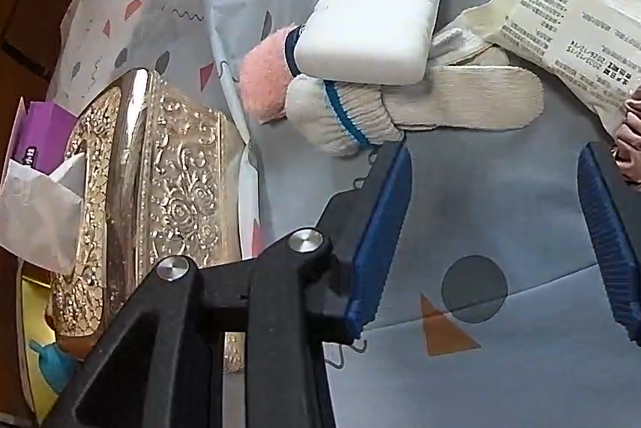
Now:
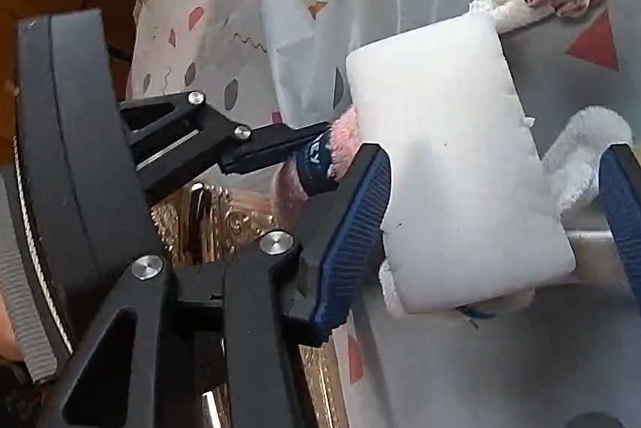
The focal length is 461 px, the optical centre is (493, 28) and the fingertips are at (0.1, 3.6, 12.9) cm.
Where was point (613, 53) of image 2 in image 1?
out of view
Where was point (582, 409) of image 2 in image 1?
[460, 256]
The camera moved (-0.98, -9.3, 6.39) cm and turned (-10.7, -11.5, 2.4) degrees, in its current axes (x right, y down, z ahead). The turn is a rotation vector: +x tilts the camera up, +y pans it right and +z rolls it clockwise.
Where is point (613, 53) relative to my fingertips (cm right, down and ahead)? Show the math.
Same point in image 1: out of view, so can't triangulate
Depth by eye ≈ 19.7 cm
Right of the camera ≈ 5.3 cm
Down from the camera ≈ 1.1 cm
Offset = (right, down, depth) - fingertips = (5.3, 1.1, 19.7) - (0.1, 3.6, 12.9) = (5.2, -2.5, 6.8) cm
Would closing now pinch that exact spot? no
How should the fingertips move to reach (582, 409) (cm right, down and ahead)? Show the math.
Same point in image 1: (460, 256)
Lens distortion: too large to triangulate
Depth by eye ≈ 14.1 cm
Right of the camera ≈ 3.7 cm
Down from the camera ≈ 15.9 cm
Offset = (right, down, depth) - fingertips = (3.7, 15.9, 14.1) - (0.1, 3.6, 12.9) = (3.6, 12.3, 1.2) cm
Would closing now pinch that exact spot? no
